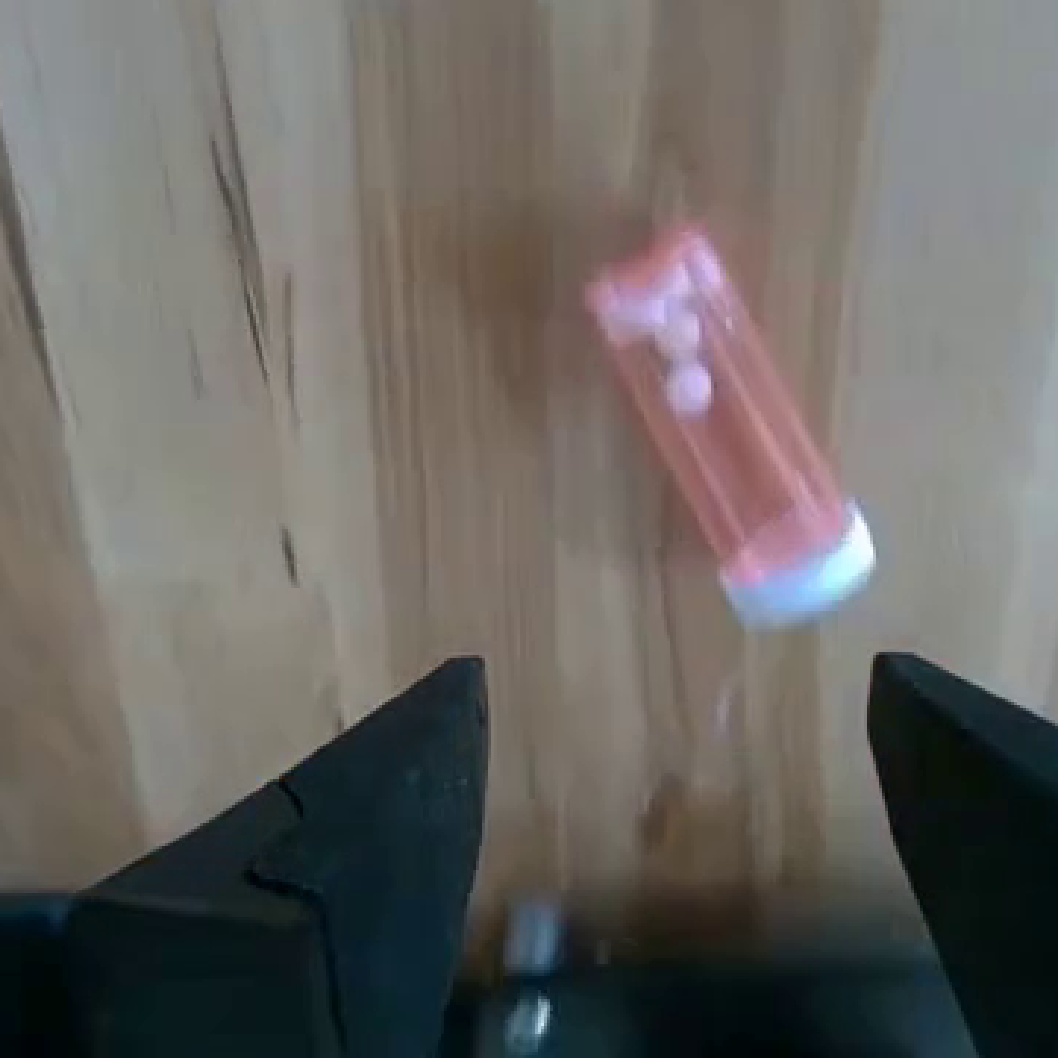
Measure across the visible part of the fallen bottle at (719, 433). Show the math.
True size ≈ 2.6 cm
Opposite edges: (663, 461), (792, 397)
Size in the image = √((792 − 663)² + (461 − 397)²) = 144 px
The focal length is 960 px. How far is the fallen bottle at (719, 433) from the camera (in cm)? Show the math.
Distance = focal length × true size ÷ size in the image = 960 × 2.6 ÷ 144 = 17.3 cm
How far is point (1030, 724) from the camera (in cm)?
8.6
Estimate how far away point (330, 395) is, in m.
0.169
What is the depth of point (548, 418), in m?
0.172
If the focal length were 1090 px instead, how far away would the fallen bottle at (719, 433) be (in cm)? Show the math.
Distance = focal length × true size ÷ size in the image = 1090 × 2.6 ÷ 144 = 19.7 cm
